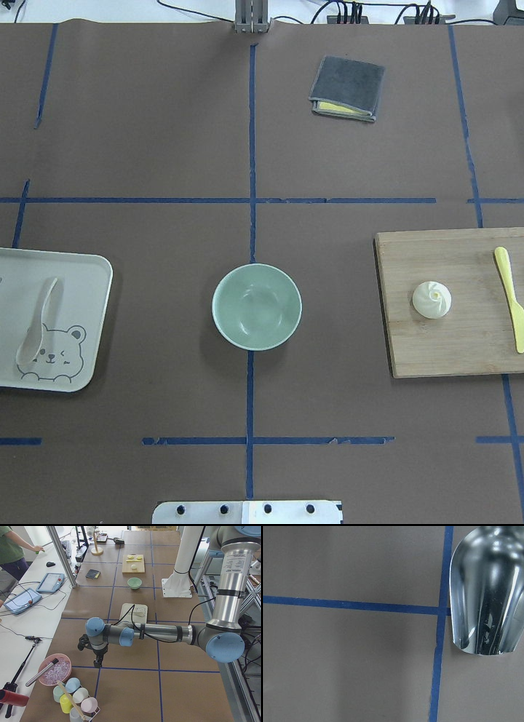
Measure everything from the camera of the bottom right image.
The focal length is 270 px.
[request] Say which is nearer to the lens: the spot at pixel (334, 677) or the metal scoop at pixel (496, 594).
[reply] The metal scoop at pixel (496, 594) is in front.
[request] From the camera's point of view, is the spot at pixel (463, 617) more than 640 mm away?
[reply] no
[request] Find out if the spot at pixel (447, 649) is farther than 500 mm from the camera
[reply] no
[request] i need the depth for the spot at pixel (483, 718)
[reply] Depth: 322 mm.
